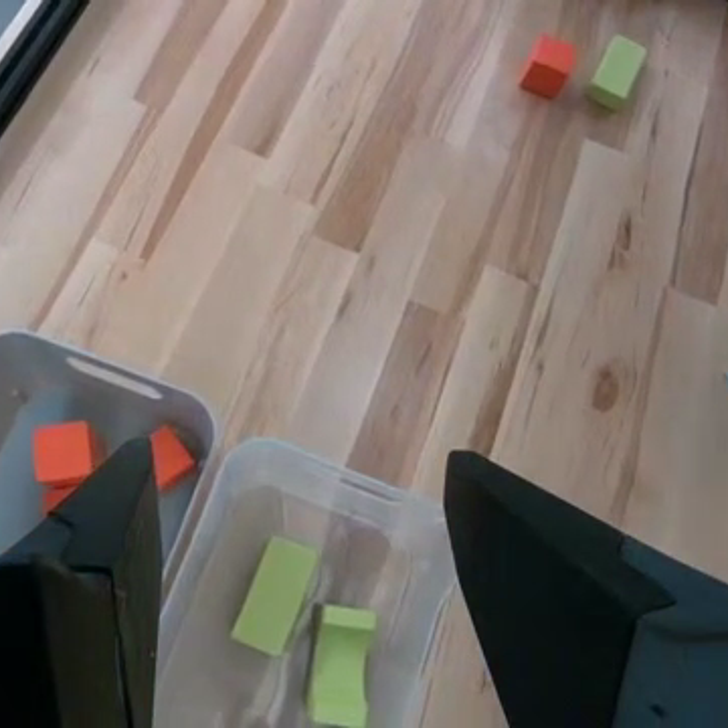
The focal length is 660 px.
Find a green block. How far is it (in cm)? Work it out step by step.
Position in the image: (286, 567)
Endpoints: (255, 647), (297, 544)
Size in pixels = √((297 − 255)² + (647 − 544)²) = 111 px
Real size ≈ 6.2 cm
Distance = focal length × real size ÷ size in pixels = 660 × 6.2 ÷ 111 = 36.9 cm
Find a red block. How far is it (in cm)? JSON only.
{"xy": [553, 61], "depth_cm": 51.4}
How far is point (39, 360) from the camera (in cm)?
38.7
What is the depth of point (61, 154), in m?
0.478
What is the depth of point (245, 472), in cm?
42.2
